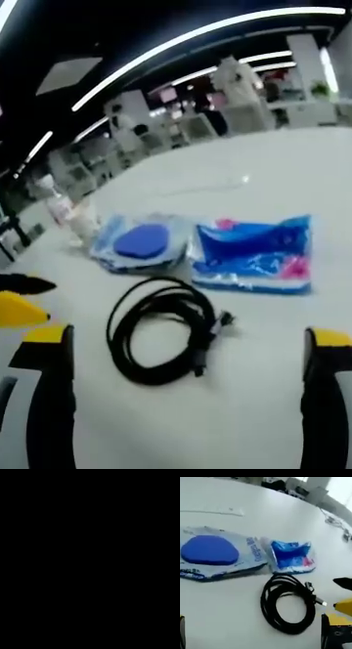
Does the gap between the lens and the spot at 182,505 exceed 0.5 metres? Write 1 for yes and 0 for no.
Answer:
0
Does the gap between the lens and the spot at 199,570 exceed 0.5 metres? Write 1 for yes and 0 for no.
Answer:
0
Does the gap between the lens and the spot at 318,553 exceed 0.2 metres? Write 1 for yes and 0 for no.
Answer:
1
